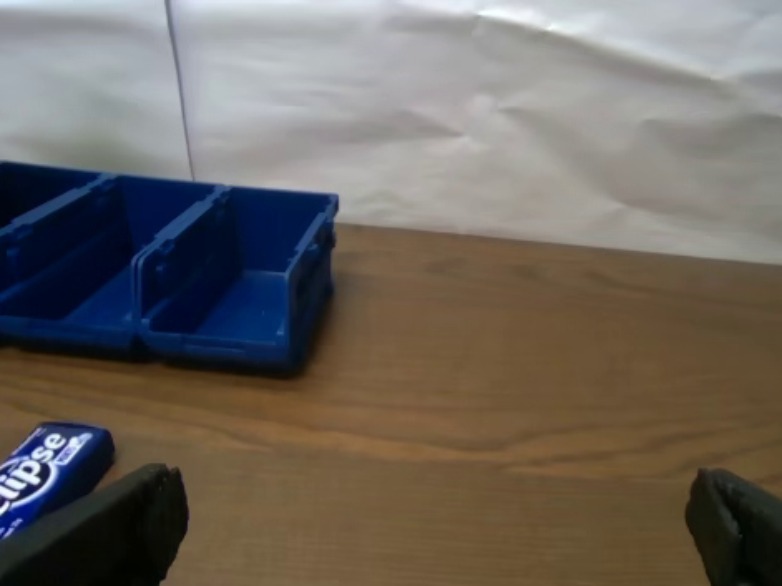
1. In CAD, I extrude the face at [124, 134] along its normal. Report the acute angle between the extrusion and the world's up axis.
89 degrees
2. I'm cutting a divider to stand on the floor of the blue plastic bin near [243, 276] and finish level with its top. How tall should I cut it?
81 millimeters
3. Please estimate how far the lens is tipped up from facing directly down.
60 degrees
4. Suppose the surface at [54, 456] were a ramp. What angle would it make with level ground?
7 degrees
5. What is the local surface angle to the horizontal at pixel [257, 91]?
89 degrees
